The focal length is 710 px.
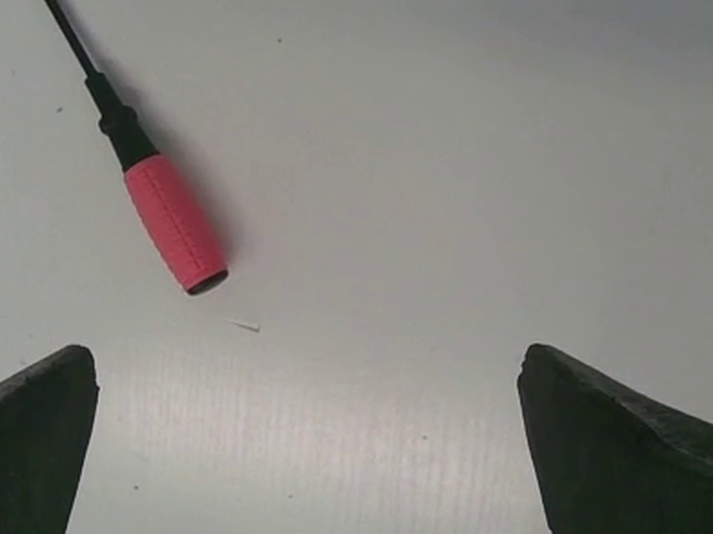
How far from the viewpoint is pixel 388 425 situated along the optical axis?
0.943ft

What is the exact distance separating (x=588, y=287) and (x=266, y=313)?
0.12 meters

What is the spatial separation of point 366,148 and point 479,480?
138 mm

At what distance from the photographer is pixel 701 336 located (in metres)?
0.26

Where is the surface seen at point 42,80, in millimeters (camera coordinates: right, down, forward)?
(-132, -78, 291)

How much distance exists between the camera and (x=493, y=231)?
0.871 feet

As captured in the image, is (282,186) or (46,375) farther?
(282,186)

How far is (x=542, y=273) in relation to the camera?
265mm

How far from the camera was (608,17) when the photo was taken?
24.5 cm

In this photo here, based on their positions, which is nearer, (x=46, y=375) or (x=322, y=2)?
(x=46, y=375)

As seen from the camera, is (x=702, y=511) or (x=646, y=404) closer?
(x=702, y=511)

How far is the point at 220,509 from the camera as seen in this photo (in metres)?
0.31

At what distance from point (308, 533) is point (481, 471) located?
0.265ft

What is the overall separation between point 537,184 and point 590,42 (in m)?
0.05

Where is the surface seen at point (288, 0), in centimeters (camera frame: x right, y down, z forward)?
(-2.6, -9.9, 26.5)

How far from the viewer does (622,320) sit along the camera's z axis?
0.860ft

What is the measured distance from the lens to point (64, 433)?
4.96 inches

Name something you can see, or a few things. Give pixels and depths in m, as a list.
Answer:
- red-handled screwdriver (137,151): 0.275 m
- white table (455,206): 0.267 m
